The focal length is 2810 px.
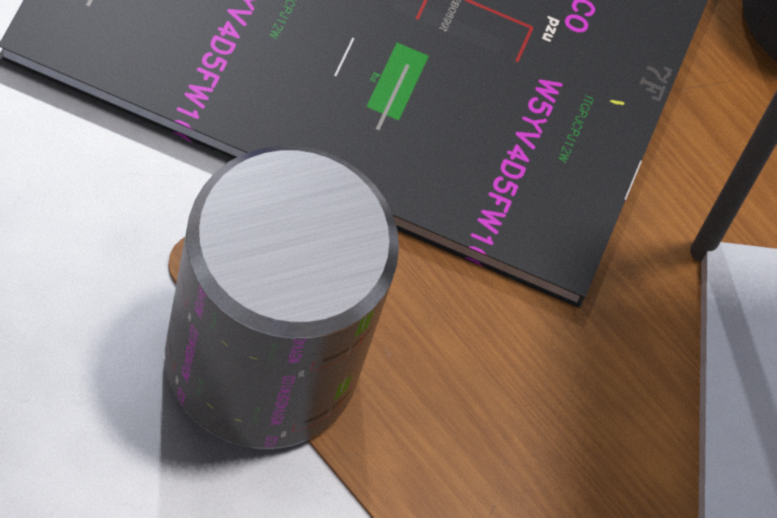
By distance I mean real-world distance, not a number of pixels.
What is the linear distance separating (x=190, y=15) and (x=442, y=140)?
11.2 cm

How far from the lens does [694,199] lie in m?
1.126

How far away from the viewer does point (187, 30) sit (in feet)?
3.652

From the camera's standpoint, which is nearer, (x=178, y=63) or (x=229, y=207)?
(x=229, y=207)

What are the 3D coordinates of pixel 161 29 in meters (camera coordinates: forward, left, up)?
(1.112, 0.090, 0.091)

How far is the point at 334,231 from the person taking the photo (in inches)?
38.28

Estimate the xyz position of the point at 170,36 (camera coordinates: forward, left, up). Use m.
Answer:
(1.111, 0.086, 0.088)

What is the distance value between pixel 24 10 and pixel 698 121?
0.275 m

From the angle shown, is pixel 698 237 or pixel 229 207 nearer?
pixel 229 207

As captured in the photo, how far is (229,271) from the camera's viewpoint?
0.960 metres

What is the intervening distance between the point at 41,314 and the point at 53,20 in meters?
0.122

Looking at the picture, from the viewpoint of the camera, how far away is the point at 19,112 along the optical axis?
1101 millimetres

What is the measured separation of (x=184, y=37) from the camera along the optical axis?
3.647 ft

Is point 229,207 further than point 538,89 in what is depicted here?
No

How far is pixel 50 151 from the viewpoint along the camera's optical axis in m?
1.096

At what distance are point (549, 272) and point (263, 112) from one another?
0.129 meters

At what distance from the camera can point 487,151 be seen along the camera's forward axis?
1109mm
